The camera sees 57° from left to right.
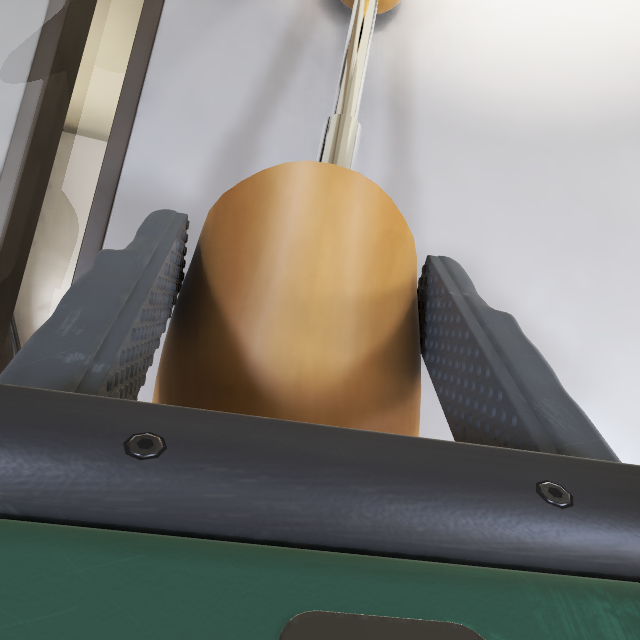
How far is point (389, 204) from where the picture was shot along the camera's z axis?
15.3 centimetres

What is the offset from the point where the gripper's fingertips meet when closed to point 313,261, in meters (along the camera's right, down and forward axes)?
(0.003, 0.001, -0.038)

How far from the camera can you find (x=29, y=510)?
57 millimetres

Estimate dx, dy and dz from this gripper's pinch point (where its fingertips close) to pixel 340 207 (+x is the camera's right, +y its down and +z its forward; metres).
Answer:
(0.010, -0.012, -0.038)

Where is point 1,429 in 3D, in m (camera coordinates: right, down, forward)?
(-0.035, 0.012, 0.065)

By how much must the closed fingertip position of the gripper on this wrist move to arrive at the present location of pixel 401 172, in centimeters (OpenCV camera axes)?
(4.0, -4.7, 6.8)

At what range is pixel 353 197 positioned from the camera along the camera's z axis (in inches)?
5.78

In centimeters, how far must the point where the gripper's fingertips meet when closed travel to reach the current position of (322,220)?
4.0

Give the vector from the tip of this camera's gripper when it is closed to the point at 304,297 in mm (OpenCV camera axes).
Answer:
(1, 10, -39)

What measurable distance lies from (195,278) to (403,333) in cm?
5.8

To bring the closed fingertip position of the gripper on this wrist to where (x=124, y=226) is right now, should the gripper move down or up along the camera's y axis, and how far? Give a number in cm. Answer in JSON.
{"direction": "up", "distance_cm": 2.2}

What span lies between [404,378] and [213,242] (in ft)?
0.207

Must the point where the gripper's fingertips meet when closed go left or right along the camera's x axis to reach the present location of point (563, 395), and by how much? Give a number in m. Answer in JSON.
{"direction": "right", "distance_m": 0.054}

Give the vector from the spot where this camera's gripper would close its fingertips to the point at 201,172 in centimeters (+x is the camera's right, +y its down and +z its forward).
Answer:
(-4.4, -4.5, 5.6)

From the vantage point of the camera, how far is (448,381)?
14.7cm

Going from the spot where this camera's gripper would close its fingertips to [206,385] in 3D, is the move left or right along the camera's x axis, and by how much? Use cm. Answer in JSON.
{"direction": "left", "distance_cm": 2.3}

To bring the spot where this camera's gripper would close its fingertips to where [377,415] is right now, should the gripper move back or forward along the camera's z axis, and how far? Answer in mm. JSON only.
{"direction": "back", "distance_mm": 36}

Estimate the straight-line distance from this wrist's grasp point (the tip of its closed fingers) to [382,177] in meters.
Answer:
0.086

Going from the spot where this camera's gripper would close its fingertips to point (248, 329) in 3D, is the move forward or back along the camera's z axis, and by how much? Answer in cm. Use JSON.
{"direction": "back", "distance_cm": 3.9}

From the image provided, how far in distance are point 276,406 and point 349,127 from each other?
9.9 cm
